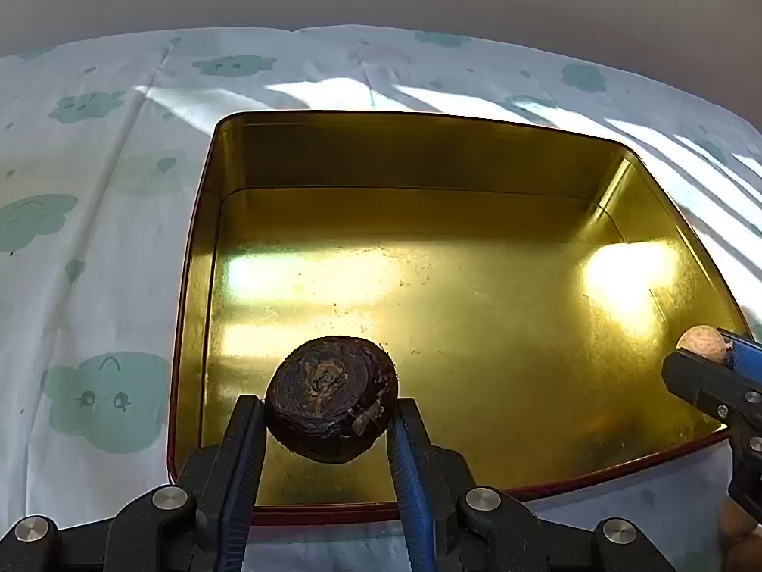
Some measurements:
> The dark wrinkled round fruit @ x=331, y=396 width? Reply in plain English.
I'd estimate 3.2 centimetres.
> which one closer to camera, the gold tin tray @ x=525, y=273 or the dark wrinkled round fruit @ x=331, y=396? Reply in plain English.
Pretty sure it's the dark wrinkled round fruit.
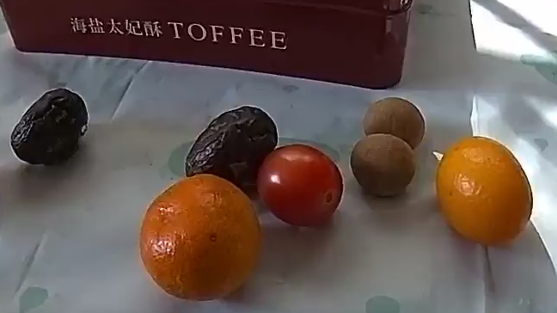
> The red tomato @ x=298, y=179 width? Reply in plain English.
I'd estimate 3.0 centimetres.
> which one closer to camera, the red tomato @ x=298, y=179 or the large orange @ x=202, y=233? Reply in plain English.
Pretty sure it's the large orange.
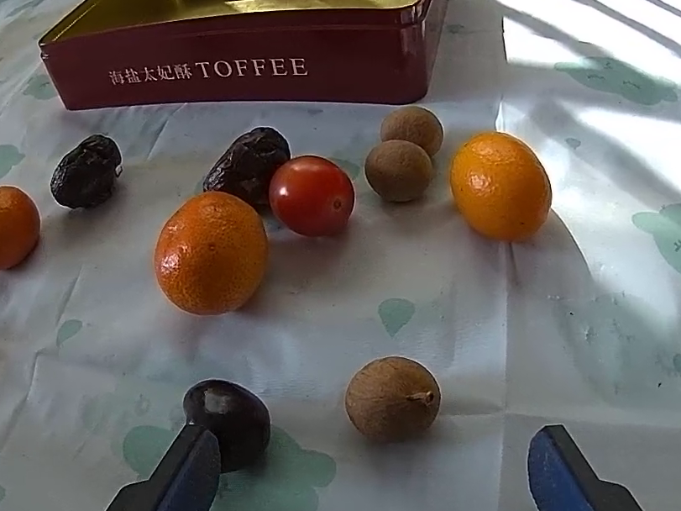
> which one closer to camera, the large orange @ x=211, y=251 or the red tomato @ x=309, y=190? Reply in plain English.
Pretty sure it's the large orange.
